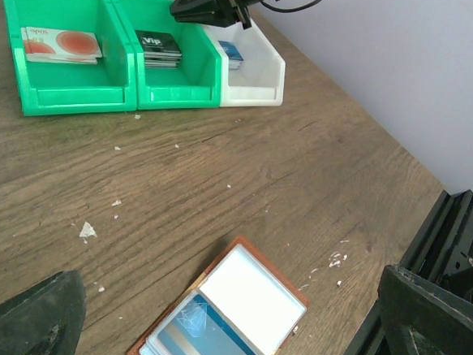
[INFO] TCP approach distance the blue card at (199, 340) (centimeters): 12
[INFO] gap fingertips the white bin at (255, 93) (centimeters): 43
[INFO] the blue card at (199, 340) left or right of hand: left
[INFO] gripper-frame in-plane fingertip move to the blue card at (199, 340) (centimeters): left by 3, down by 18
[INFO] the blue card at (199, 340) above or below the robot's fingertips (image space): below
